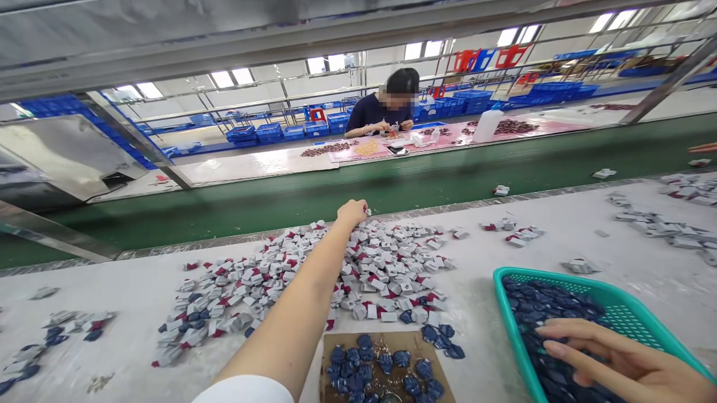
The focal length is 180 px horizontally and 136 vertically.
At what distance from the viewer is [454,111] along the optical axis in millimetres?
3956

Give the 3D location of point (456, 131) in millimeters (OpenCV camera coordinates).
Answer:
(532, -515, 1088)

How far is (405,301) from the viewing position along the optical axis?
304mm

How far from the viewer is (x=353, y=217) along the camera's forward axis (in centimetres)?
38.0

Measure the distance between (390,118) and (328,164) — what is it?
69.0cm

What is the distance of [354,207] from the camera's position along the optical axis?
41.6cm

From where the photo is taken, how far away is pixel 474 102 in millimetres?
3919

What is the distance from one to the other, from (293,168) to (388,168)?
1.370 ft

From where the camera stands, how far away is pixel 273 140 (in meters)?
3.467

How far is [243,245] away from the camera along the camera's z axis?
0.431 meters

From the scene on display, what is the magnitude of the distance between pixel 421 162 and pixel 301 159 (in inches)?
22.27

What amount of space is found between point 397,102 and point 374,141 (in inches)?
13.57

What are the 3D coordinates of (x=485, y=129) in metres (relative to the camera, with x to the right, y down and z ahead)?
(0.550, -0.423, 0.890)

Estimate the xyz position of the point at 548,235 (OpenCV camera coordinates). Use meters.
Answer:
(0.399, 0.098, 0.445)

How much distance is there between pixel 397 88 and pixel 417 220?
0.906 m

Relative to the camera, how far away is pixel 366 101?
1118mm

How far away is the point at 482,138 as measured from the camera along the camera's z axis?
91.0cm
